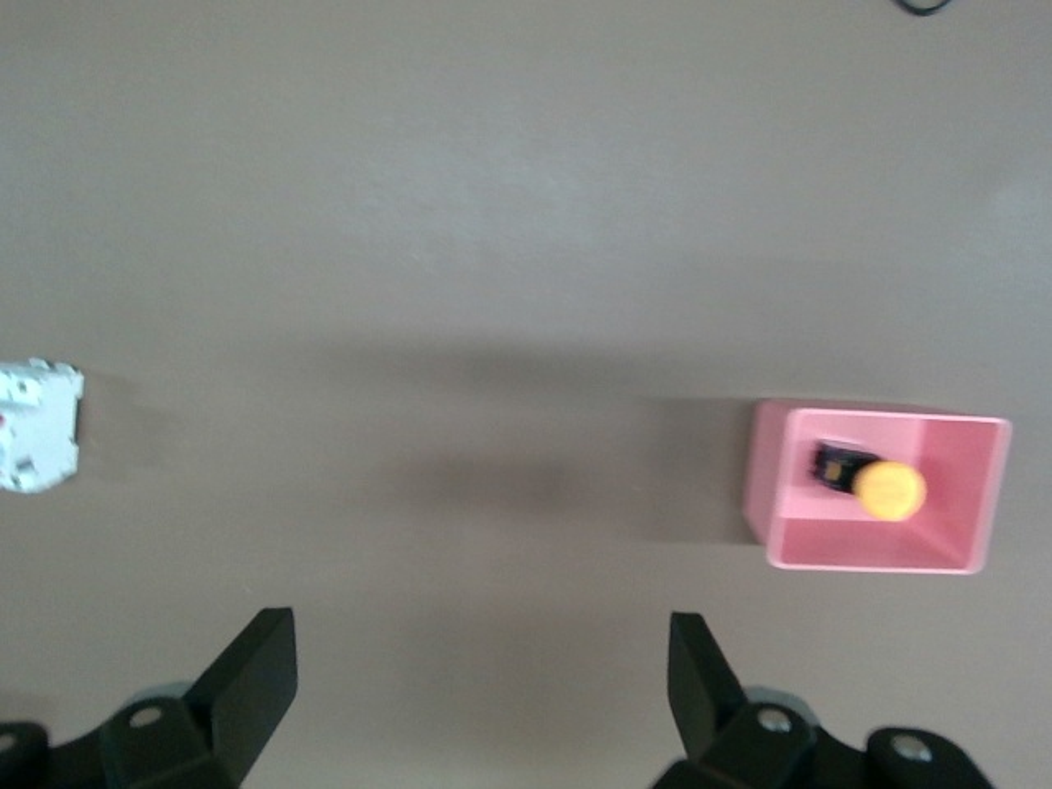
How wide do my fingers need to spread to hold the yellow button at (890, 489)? About 4.5 cm.
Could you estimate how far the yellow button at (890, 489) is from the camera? About 39.9 cm.
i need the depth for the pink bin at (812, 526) About 47.4 cm.
